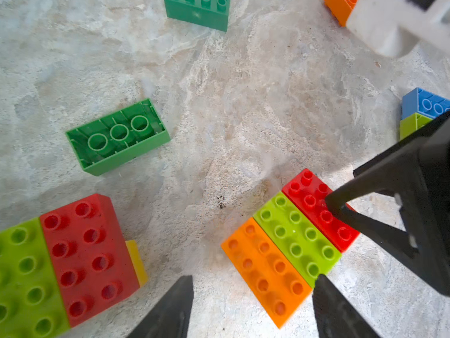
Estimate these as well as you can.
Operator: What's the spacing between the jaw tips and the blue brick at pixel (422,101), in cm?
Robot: The fingertips are 25.6 cm from the blue brick at pixel (422,101).
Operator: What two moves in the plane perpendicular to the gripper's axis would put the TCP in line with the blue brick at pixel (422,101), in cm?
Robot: The in-plane displacement from the gripper axis to the blue brick at pixel (422,101) amounts to 18.8 cm right and 5.0 cm up.
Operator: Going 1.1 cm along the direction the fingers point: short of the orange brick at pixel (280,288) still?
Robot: yes
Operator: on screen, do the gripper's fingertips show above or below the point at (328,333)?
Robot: The gripper's fingertips appear above the point at (328,333) in the 2D image.
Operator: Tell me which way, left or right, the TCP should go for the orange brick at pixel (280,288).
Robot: Right.
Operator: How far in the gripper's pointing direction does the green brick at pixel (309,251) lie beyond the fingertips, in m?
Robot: Still 0.038 m.
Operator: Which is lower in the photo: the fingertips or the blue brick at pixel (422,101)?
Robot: In the photo, the fingertips appear lower than the blue brick at pixel (422,101).
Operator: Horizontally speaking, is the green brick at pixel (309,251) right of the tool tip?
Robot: yes
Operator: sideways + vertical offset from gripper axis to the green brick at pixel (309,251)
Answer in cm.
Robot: The sideways and vertical offset from the gripper's axis to the green brick at pixel (309,251) is 3.9 cm right and 2.4 cm down.
